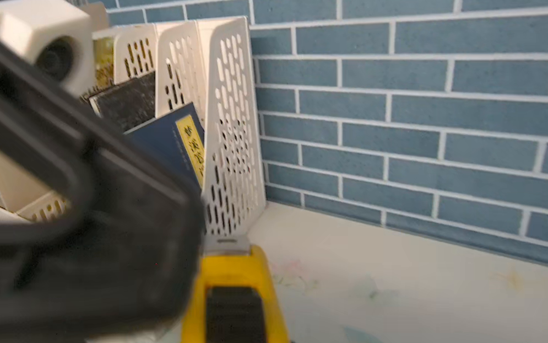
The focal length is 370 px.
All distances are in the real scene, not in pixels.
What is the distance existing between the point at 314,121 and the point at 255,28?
0.505 feet

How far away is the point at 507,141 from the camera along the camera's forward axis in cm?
46.8

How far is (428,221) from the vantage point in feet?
1.822

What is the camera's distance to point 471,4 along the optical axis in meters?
0.422

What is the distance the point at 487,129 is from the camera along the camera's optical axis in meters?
0.471

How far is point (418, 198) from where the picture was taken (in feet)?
1.794

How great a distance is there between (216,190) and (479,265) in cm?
31.9

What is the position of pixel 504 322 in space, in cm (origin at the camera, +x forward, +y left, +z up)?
(42.2, -22.2, -13.8)

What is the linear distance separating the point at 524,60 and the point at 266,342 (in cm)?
45.7

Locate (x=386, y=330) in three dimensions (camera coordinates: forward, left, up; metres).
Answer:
(0.415, -0.110, -0.149)

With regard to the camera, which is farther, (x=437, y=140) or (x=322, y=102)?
(x=322, y=102)

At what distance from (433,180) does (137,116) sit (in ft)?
1.300

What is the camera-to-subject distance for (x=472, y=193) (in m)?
0.513

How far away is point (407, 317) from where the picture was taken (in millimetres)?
427

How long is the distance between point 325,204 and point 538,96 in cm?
29.4

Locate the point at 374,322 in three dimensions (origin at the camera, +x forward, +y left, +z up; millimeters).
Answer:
(422, -100, -146)

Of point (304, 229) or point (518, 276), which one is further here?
point (304, 229)

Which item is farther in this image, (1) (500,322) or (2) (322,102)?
(2) (322,102)

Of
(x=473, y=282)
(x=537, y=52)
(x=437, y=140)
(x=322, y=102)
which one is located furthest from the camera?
(x=322, y=102)

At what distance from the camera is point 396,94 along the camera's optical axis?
495mm

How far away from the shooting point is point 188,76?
497 mm

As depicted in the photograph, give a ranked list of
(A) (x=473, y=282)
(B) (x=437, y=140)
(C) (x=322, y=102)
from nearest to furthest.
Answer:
1. (A) (x=473, y=282)
2. (B) (x=437, y=140)
3. (C) (x=322, y=102)

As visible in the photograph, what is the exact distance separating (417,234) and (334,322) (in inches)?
8.38
